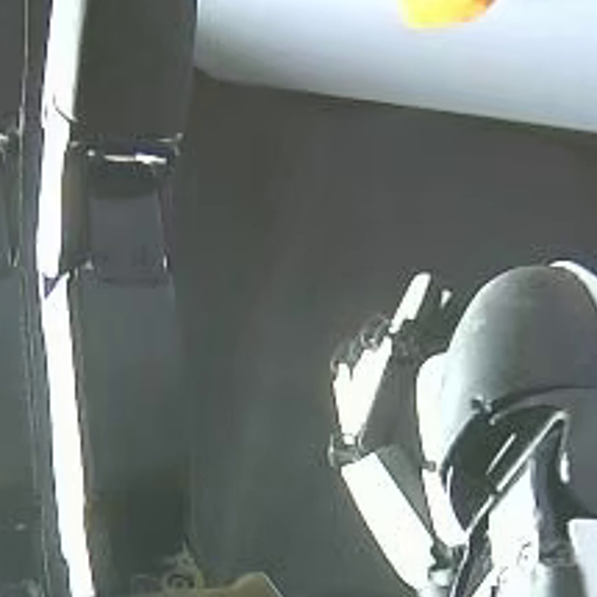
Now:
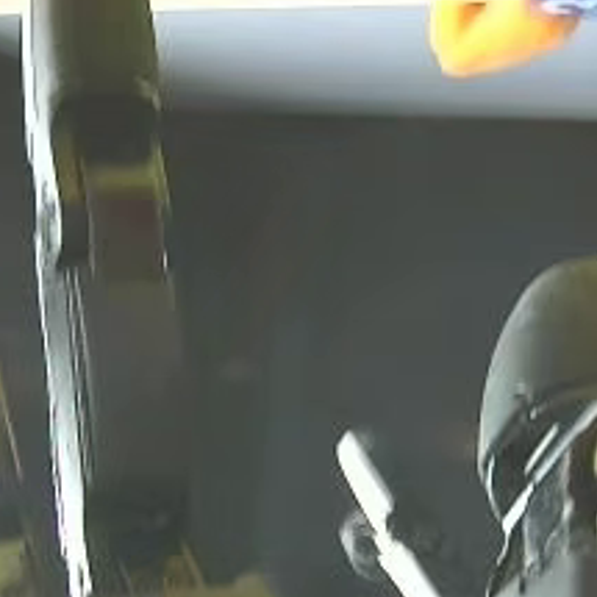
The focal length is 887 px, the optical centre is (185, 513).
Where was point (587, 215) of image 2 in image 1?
[539, 207]
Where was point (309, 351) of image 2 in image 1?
[301, 287]
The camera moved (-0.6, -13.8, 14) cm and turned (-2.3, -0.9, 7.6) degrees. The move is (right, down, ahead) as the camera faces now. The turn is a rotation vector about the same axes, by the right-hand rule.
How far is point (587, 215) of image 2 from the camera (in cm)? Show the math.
In image 1: (539, 207)
Lens distortion: too large to triangulate
Estimated depth ~ 68.1 cm
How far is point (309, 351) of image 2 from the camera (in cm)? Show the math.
In image 1: (301, 287)
Lens distortion: small
Without the rotation = (301, 287) rotated by (2.3, 0.9, -7.6) degrees = (283, 234)
Disparity in y = 234 - 351 = -117 px
Pixels from centre = 234 - 513 = -279 px
Depth = (focal length * move down - pixels from centre * move ahead) / disparity = (887 * (-13.8) - (-279) * 14) / (-117) = (-12240.6 - (-3906)) / (-117) = -8334.6 / (-117) = 71.2 cm
